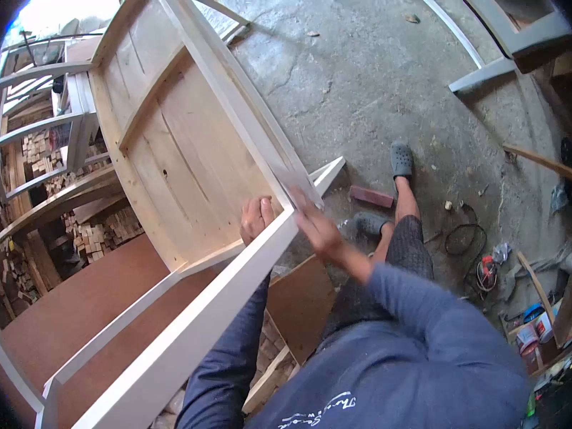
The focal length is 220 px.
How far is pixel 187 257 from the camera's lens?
70.9 centimetres

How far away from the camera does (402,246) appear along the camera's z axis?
0.600 metres

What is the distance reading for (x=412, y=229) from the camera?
2.148 ft

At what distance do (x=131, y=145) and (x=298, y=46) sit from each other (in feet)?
3.410

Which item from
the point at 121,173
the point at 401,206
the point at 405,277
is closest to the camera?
the point at 405,277

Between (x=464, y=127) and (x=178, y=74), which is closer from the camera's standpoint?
(x=178, y=74)

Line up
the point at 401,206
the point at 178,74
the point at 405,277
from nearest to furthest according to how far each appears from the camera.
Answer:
the point at 405,277 → the point at 178,74 → the point at 401,206

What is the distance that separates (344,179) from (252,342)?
106.2 centimetres

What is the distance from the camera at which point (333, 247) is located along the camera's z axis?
1.260 ft

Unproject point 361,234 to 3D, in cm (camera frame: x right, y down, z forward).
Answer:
(45.1, 12.0, 126.5)

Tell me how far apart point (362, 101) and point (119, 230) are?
2277 millimetres

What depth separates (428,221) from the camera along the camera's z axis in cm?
111.4

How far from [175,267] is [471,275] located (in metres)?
1.771

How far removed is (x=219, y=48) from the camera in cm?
42.7

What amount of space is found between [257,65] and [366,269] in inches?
51.99

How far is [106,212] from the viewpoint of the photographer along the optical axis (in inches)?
62.84

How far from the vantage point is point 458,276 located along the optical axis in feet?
3.729

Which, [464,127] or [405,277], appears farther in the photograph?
[464,127]

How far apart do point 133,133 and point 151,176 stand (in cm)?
18.3

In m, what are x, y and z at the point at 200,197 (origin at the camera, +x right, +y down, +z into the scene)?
(-0.246, -0.049, 0.601)

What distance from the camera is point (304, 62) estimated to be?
104.0cm

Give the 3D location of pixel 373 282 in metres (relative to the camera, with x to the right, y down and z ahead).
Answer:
(0.165, 0.129, 0.378)
